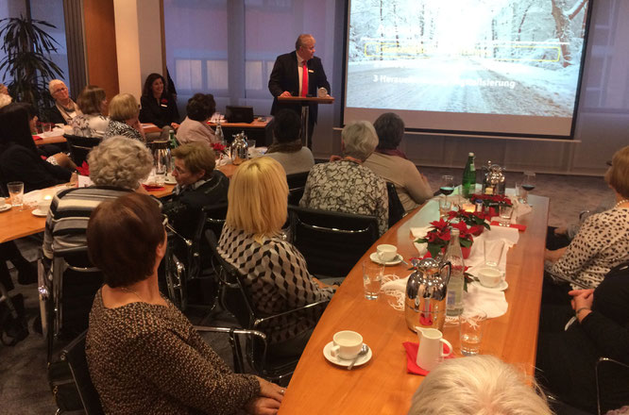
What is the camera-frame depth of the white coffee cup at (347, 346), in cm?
160.3
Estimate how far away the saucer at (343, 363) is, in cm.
158.6
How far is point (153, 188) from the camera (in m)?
3.838
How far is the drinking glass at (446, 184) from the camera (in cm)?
335.0
